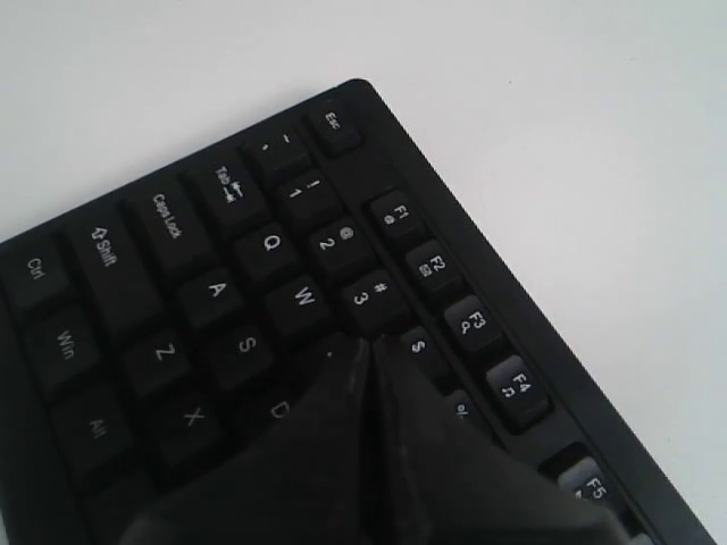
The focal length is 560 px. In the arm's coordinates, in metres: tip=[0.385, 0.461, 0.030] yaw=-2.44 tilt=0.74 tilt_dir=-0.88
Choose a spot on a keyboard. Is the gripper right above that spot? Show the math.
Keyboard: pixel (167, 309)
Spot straight below the gripper: (365, 417)
Offset right in the image ≈ -0.054 m
Offset up in the image ≈ 0.027 m
Image right, in the arm's axes = (cos(yaw), sin(yaw)) = (cos(-2.44), sin(-2.44)) = (-0.764, -0.645)
Image up, in the arm's axes = (-sin(yaw), cos(yaw)) = (0.645, -0.764)
Move = offset right × image right + offset up × image up = -0.054 × (-0.764, -0.645) + 0.027 × (0.645, -0.764) = (0.059, 0.014) m
New position = tip + move = (0.385, 0.461) + (0.059, 0.014) = (0.444, 0.475) m
Distance to move = √(0.059² + 0.014²) = 0.061 m
Lined up (within 0.02 m)? 0.061 ≥ 0.02, so no
